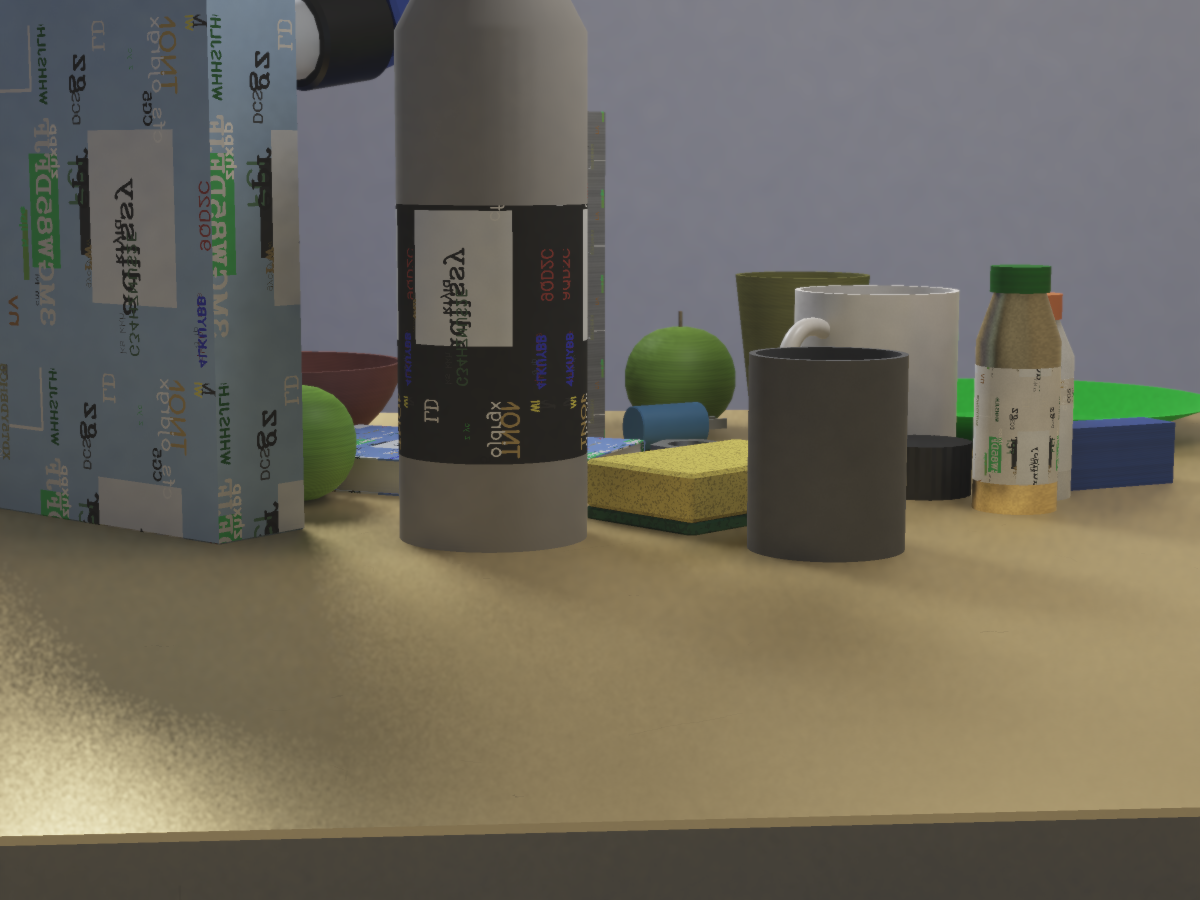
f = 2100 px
- farther from camera: the sponge at (672,488) or the plug at (669,422)?
= plug
- Looking at this photo, what's the depth of the mug at (827,453) (cm)?
= 91.4
- what is distance of the block at (1122,453) to the camera
Use cm.
= 113.4
- If I'm looking through this camera, how far away is the point at (237,419) (cm)?
= 96.3
- Guess how far the point at (231,201) is from the lens. Use cm.
= 94.9
- Straight-line distance, the block at (1122,453) to the sponge at (672,488) (cm)?
= 28.8
- Give me the depth of the point at (36,37). Use cm.
= 100.3
- Length of the straight line joining the plug at (669,422) and the mug at (827,453) (cm)?
= 36.6
